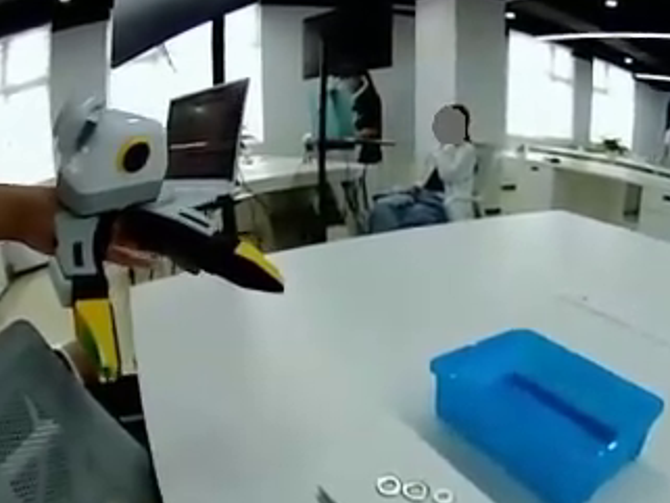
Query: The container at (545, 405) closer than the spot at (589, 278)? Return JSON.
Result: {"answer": true}
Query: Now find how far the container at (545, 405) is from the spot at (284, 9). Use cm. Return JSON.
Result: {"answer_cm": 471}
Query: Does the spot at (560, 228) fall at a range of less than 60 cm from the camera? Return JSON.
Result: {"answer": false}
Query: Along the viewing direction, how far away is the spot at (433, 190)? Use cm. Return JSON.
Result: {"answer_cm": 263}
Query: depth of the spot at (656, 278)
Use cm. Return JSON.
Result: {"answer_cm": 66}
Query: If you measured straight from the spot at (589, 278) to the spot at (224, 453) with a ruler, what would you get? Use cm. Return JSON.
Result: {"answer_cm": 63}
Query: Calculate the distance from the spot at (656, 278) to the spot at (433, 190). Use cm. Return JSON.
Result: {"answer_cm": 201}
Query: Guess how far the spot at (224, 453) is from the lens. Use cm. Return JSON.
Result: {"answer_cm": 33}
